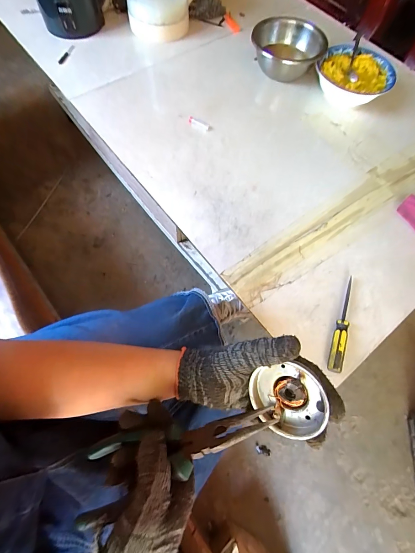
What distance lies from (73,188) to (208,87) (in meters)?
0.656

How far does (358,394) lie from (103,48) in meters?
1.190

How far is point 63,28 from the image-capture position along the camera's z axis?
72.6cm

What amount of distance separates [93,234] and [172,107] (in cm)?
55.2

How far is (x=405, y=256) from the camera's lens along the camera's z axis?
0.494m

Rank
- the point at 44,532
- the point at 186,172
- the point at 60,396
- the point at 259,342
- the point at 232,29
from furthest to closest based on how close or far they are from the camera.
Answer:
the point at 232,29 > the point at 186,172 > the point at 44,532 > the point at 60,396 > the point at 259,342

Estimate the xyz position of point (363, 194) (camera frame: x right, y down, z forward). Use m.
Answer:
(0.311, -0.162, 0.550)

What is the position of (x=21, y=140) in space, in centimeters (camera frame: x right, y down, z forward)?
(-78.7, -57.7, 117.8)

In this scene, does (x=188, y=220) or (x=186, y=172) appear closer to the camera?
(x=188, y=220)

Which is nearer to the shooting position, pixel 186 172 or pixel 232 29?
pixel 186 172

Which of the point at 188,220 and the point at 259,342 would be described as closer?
the point at 259,342

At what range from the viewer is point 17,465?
23.5cm

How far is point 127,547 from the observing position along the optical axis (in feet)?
0.640

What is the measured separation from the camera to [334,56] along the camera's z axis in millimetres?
646

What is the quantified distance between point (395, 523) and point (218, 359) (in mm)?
824

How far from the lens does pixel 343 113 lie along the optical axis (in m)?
0.628

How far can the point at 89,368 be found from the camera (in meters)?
0.291

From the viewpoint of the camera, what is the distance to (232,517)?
0.689 metres

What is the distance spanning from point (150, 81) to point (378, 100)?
54.1 centimetres

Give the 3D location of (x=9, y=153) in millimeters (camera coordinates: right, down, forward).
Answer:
(-796, -494, 1120)

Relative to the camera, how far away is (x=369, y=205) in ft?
1.779

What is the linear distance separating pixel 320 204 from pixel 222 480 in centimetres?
72.8

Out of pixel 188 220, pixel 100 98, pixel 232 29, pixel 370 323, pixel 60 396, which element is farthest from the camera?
pixel 232 29
